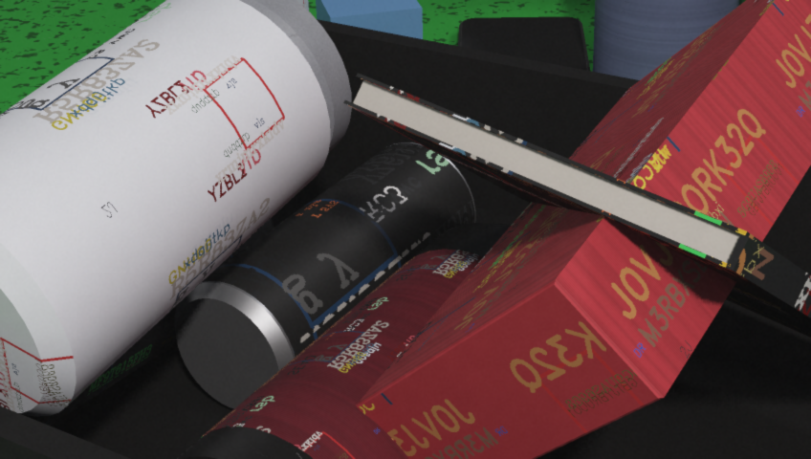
Prompt: What depth would a depth sensor at the camera report for the jar at [151, 178]? No need to be exact.
Response: 40 cm

Prompt: From the camera, how far is point [97, 32]? No need to be exact.
Response: 84 cm

Prompt: In this image, which is closer: the book at [599, 196] or point [349, 131]?
Response: The book at [599, 196]

Prompt: What's the depth to the can at [316, 268]? No need to be exact.
Response: 48 cm

Prompt: How far is the jar at [151, 178] to point [349, 131]? No need to be exact.
Response: 25 cm

